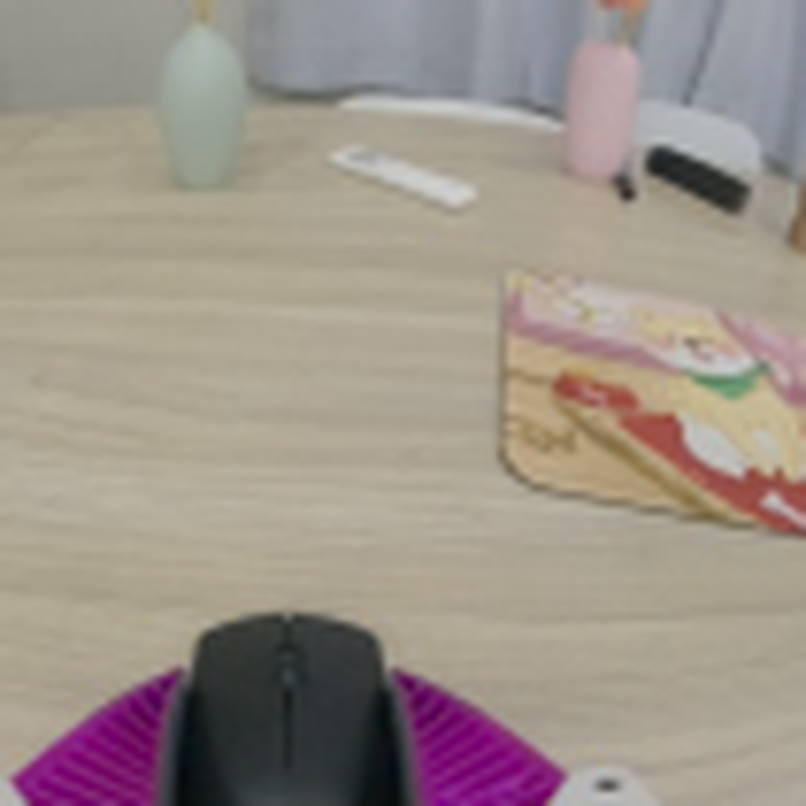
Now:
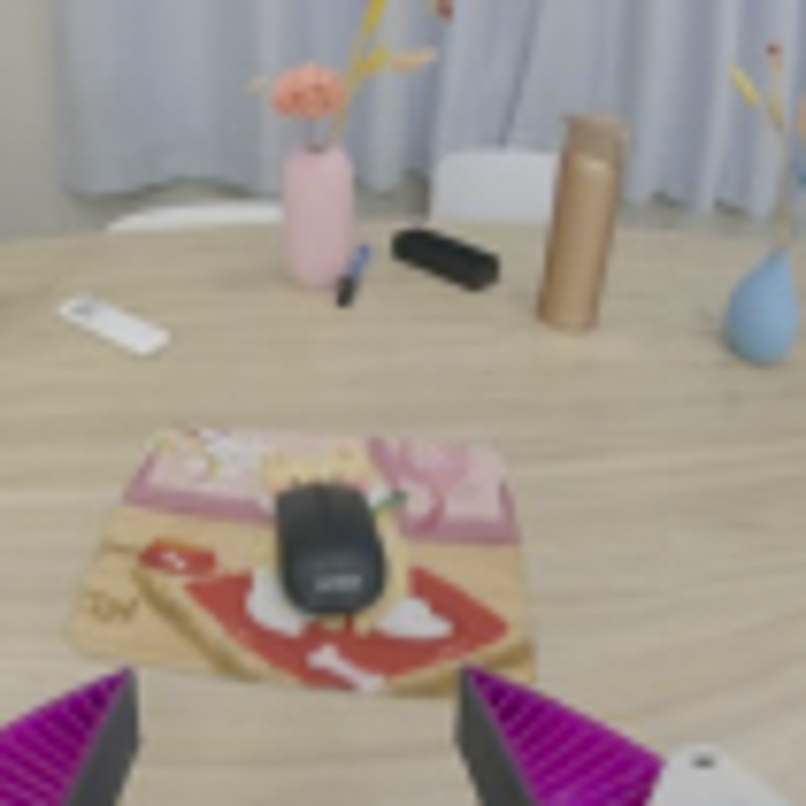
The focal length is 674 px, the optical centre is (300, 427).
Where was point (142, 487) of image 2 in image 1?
[520, 320]
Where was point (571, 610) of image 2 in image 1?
out of view
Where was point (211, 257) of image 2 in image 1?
[468, 141]
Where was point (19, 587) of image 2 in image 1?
[411, 408]
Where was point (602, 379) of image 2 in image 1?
out of view
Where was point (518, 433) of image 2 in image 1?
out of view
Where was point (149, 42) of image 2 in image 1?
out of view
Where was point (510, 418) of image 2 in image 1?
out of view
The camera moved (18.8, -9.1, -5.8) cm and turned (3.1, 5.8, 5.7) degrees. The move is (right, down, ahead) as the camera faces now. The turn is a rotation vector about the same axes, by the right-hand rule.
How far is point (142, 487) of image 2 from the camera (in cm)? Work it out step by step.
In image 1: (520, 320)
Lens distortion: too large to triangulate
Depth ≈ 44.1 cm
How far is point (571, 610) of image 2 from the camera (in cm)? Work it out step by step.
In image 1: out of view, so can't triangulate
Depth ≈ 36.2 cm
